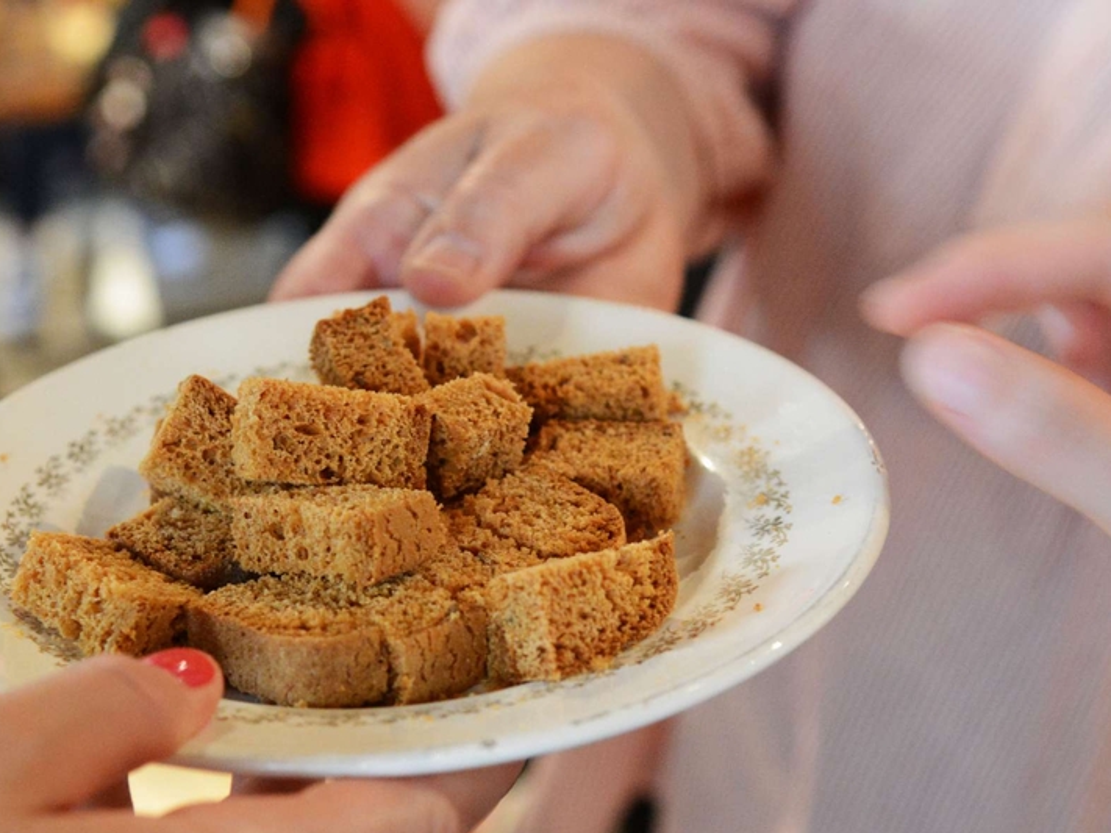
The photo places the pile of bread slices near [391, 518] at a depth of 31.1 centimetres.
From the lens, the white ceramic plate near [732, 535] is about 32.6 centimetres away.
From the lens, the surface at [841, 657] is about 40.7 centimetres away.
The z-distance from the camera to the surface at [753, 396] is 35.6 centimetres.
